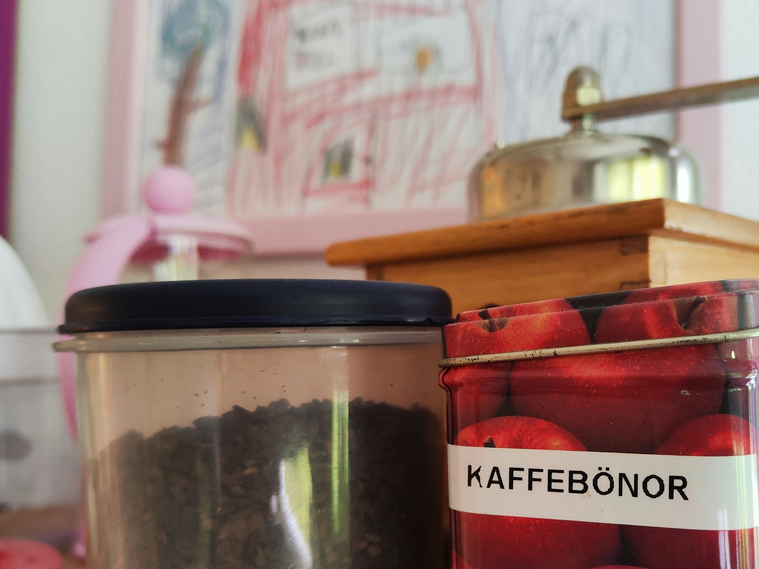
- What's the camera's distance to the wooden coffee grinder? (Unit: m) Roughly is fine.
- 0.39 m
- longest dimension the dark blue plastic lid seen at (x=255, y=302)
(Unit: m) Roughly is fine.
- 0.11 m
